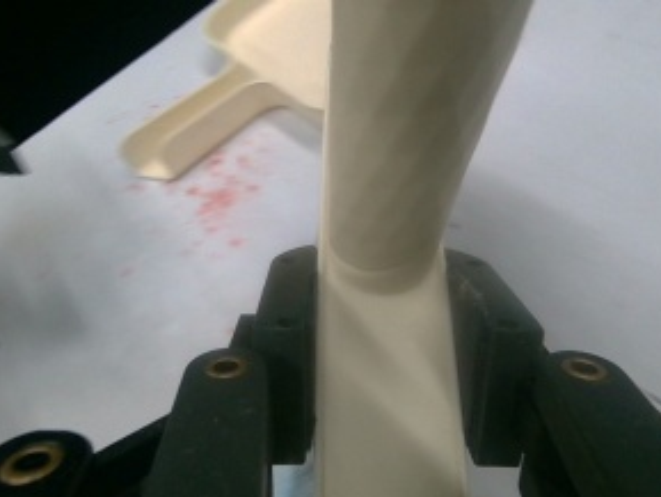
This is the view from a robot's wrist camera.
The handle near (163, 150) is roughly 3 centimeters across.
